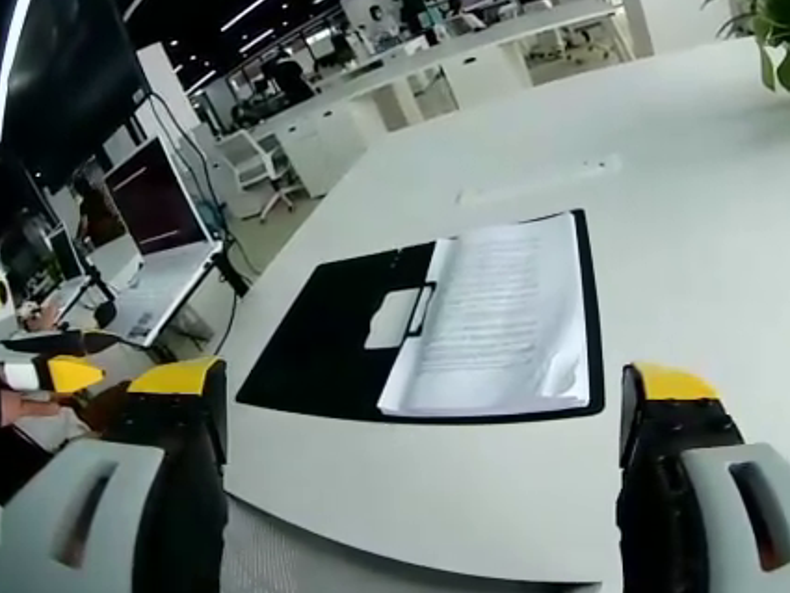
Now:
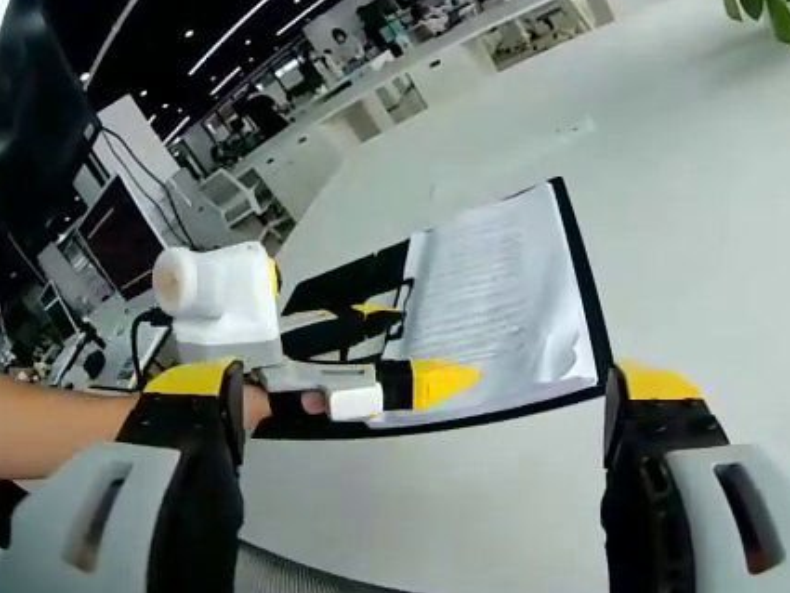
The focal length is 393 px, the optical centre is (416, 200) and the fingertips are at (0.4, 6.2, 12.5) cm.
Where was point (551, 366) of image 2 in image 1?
[553, 383]
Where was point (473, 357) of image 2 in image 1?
[485, 365]
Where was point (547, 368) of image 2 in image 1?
[549, 385]
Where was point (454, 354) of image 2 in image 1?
[468, 359]
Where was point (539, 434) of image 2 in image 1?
[540, 437]
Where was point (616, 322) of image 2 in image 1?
[612, 353]
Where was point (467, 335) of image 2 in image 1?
[482, 344]
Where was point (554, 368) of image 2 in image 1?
[556, 386]
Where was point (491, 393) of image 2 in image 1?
[498, 398]
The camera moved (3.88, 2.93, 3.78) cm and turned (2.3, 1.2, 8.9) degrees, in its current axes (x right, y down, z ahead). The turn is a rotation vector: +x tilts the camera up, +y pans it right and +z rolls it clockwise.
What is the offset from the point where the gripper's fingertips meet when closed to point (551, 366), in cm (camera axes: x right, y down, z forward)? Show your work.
In image 1: (553, 383)
Lens distortion: too large to triangulate
Depth by eye ≈ 27.0 cm
Right of the camera ≈ 10.4 cm
Down from the camera ≈ 12.8 cm
Offset = (right, down, depth) − fingertips = (10.4, 12.8, 27.0) − (0.4, 6.2, 12.5) = (10.0, 6.6, 14.5) cm
Is that point where the fingertips would close? no
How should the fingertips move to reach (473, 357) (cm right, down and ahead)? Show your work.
In image 1: (485, 365)
Lens distortion: too large to triangulate
Depth by eye ≈ 32.6 cm
Right of the camera ≈ 5.0 cm
Down from the camera ≈ 14.0 cm
Offset = (right, down, depth) − fingertips = (5.0, 14.0, 32.6) − (0.4, 6.2, 12.5) = (4.6, 7.8, 20.1) cm
Is that point where the fingertips would close? no
